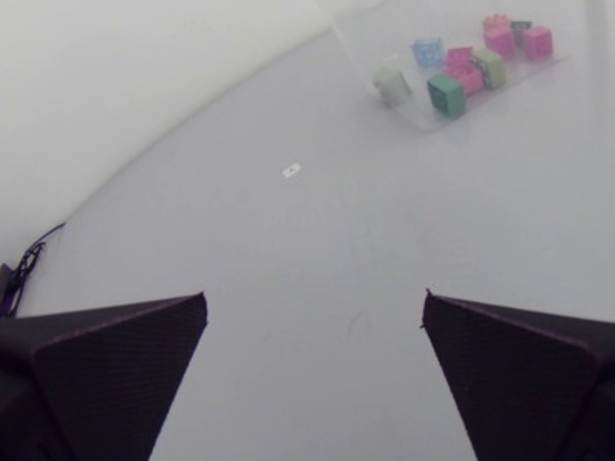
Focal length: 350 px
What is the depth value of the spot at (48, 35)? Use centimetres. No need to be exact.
43 centimetres

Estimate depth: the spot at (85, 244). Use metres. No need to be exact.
0.51 metres

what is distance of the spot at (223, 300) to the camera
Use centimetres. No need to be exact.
28 centimetres

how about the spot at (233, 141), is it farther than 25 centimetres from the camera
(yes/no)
yes

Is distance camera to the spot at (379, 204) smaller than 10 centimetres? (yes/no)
no

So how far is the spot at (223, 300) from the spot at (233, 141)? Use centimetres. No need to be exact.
26 centimetres

